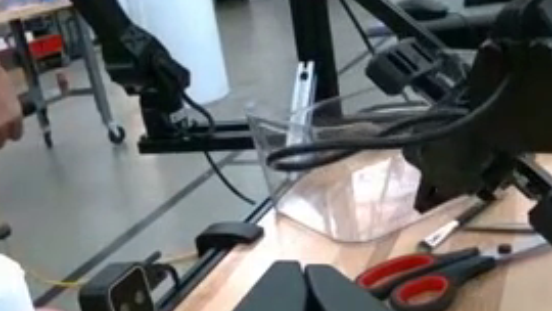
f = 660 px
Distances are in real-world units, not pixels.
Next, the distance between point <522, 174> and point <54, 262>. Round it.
219 centimetres.
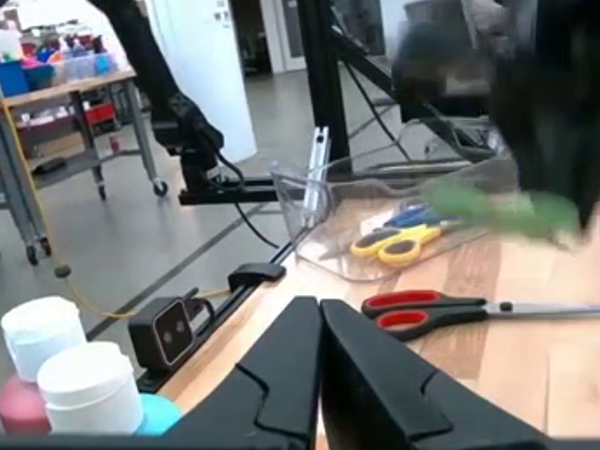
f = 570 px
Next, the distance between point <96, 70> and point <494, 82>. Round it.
363 centimetres.
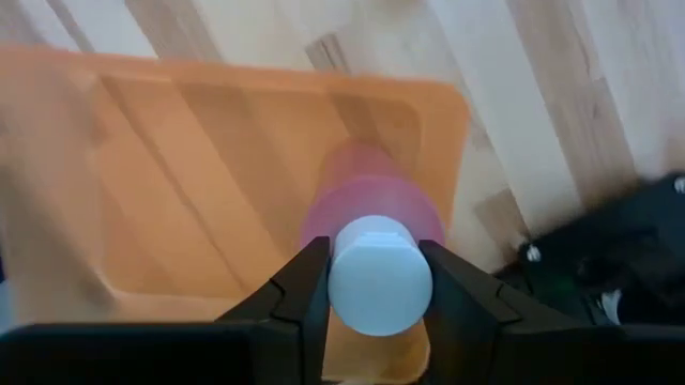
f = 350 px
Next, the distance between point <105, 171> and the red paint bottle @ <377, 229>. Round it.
25 centimetres.
